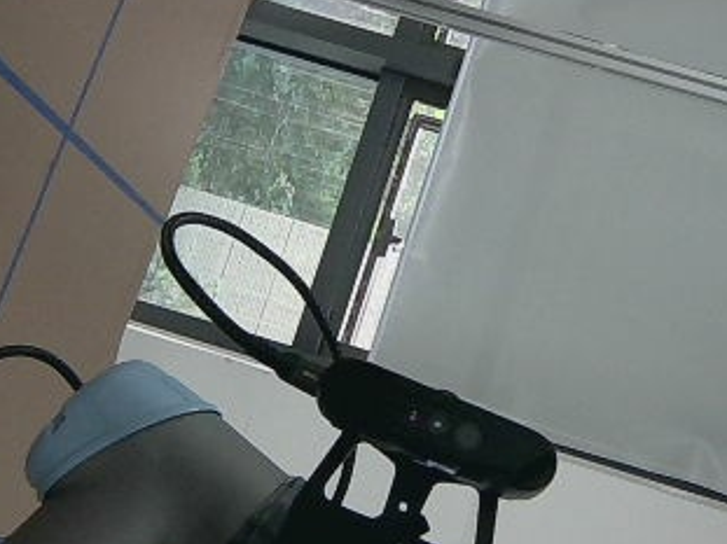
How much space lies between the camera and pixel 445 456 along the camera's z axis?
1.244 feet

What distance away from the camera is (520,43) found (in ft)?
4.63

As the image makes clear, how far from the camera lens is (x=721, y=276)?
102.32 inches

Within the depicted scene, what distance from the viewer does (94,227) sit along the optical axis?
1.16m

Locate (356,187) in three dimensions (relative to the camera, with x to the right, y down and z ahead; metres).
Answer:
(-0.018, -0.221, 2.845)

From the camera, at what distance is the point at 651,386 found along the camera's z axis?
2578 millimetres

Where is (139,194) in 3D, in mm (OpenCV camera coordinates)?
(-253, -88, 1248)

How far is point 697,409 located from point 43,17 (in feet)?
6.74

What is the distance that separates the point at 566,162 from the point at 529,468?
2337 millimetres

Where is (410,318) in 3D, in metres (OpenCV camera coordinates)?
(0.114, 0.112, 2.625)

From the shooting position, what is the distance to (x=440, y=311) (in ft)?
8.60

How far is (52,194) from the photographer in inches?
40.31

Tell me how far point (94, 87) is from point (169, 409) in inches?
23.69

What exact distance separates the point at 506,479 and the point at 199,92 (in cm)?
103.7

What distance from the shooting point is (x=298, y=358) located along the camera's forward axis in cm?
42.6

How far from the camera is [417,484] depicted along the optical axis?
390mm

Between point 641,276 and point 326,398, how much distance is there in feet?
7.61
